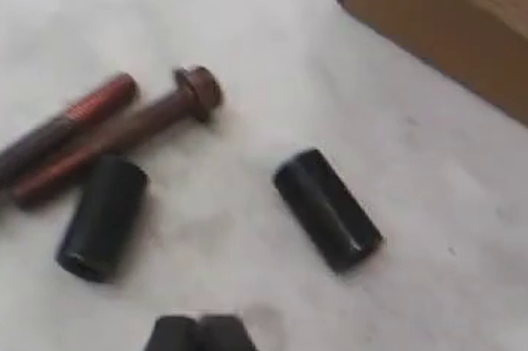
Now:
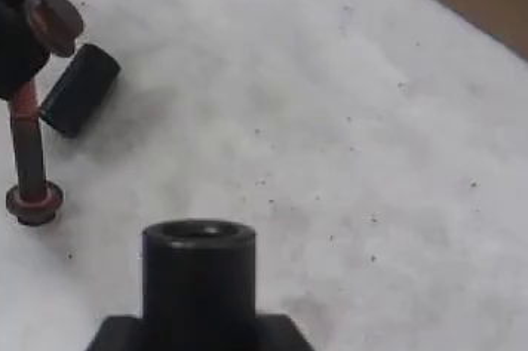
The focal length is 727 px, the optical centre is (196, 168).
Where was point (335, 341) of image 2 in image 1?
out of view
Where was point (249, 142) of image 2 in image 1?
[338, 288]
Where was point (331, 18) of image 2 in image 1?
[396, 131]
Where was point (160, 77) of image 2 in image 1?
[203, 206]
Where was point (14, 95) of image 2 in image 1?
moved
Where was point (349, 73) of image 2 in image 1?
[434, 196]
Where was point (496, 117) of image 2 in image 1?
out of view
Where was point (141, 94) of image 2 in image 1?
[181, 228]
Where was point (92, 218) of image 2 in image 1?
out of view
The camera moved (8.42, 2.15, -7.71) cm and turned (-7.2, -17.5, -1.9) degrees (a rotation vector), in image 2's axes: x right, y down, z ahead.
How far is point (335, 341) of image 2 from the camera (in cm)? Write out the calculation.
Same point in image 1: out of view, so can't triangulate
Depth by eye: about 23.9 cm
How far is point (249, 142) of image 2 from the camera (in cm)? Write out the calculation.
Same point in image 1: (338, 288)
Lens distortion: small
Corrected for the turn = (338, 288) rotated by (7.2, 17.5, 1.9) degrees = (585, 212)
Shift in x = 585 - 249 = 336 px
Pixels from centre = 585 - 196 = 389 px
Depth = (focal length * move right - pixels from centre * move ahead) / shift = (727 * 8.42 - 389 * (-7.71)) / 336 = (6121.34 - (-2999.19)) / 336 = 9120.53 / 336 = 27.1 cm
